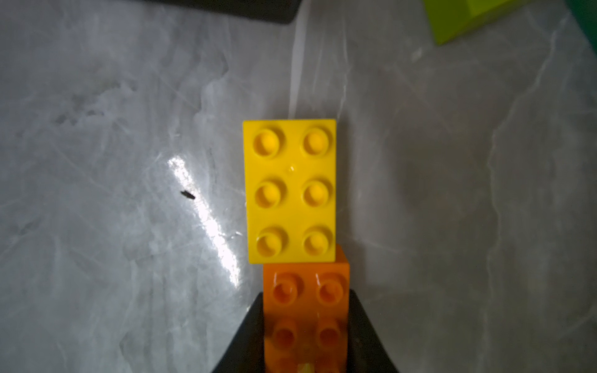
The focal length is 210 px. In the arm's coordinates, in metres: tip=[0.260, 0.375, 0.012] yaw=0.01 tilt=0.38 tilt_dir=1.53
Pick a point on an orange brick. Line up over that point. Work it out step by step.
Orange brick: pixel (307, 310)
Spot straight below the gripper: (298, 305)
Error right in the picture ~ 0.003 m
Error up in the picture ~ 0.010 m, ignoring height (the point only appears below the landing spot because of the viewpoint)
Picture right, in the arm's axes = (cos(yaw), sin(yaw)) = (cos(0.01), sin(0.01)) = (1.000, 0.010)
Picture up, in the arm's axes = (-sin(yaw), cos(yaw)) = (-0.010, 1.000)
Move = error right * picture right + error up * picture up = 0.003 * (1.000, 0.010) + 0.010 * (-0.010, 1.000) = (0.003, 0.010) m
Target = tip + move = (0.260, 0.375) + (0.003, 0.010) = (0.263, 0.385) m
Distance to move = sqrt(0.003**2 + 0.010**2) = 0.010 m
Lined up before moving (within 0.02 m)? 0.010 < 0.02, so yes
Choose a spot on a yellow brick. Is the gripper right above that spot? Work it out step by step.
Yellow brick: pixel (290, 190)
Spot straight below the gripper: (298, 305)
Error right in the picture ~ -0.003 m
Error up in the picture ~ 0.050 m
Picture right, in the arm's axes = (cos(yaw), sin(yaw)) = (cos(0.01), sin(0.01)) = (1.000, 0.010)
Picture up, in the arm's axes = (-sin(yaw), cos(yaw)) = (-0.010, 1.000)
Move = error right * picture right + error up * picture up = -0.003 * (1.000, 0.010) + 0.050 * (-0.010, 1.000) = (-0.004, 0.050) m
Target = tip + move = (0.260, 0.375) + (-0.004, 0.050) = (0.256, 0.425) m
Distance to move = sqrt((-0.004)**2 + 0.050**2) = 0.050 m
Lined up (within 0.02 m)? 0.050 >= 0.02, so no
